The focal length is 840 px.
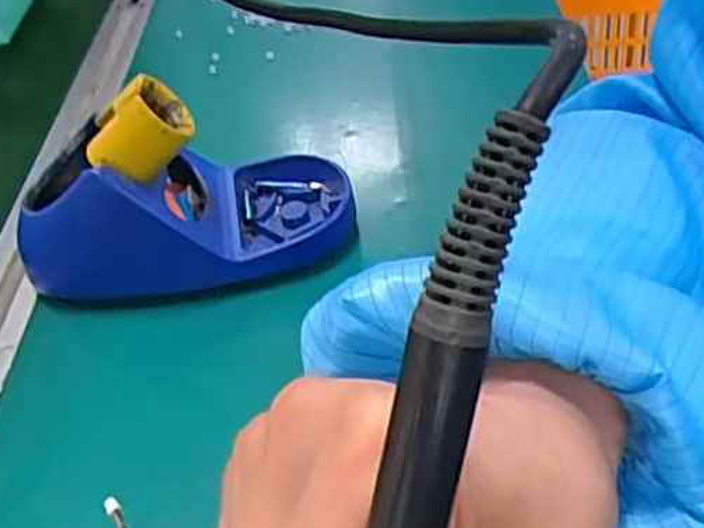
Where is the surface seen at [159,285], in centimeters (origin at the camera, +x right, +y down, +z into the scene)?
(-9.0, 1.0, 39.7)

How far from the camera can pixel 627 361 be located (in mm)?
191

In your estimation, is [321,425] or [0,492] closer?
[321,425]

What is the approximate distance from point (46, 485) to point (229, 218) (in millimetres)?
148

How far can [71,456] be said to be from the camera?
1.118 feet

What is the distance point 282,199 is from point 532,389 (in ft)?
0.85

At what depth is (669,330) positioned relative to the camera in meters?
0.21

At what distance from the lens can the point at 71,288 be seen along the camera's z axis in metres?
0.40

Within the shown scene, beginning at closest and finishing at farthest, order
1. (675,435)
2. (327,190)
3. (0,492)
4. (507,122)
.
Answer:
(507,122)
(675,435)
(0,492)
(327,190)

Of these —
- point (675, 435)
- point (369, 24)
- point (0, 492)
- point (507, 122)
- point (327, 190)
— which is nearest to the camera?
point (507, 122)

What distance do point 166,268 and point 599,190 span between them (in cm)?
20.7

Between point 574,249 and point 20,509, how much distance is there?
23.0 centimetres

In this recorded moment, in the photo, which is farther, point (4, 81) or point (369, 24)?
point (4, 81)

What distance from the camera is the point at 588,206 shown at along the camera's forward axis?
10.35 inches

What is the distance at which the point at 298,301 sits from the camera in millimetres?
395

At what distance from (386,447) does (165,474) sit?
0.691 feet

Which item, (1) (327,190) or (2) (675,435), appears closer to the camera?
(2) (675,435)

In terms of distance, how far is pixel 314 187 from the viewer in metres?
0.44

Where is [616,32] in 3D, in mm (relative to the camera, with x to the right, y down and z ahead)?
(448, -392, 1421)

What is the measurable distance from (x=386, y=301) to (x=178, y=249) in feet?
0.61

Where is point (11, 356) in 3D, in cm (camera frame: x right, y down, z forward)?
(-15.6, 4.2, 39.0)

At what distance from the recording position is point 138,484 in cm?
32.5

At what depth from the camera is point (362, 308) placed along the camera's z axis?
22.4cm
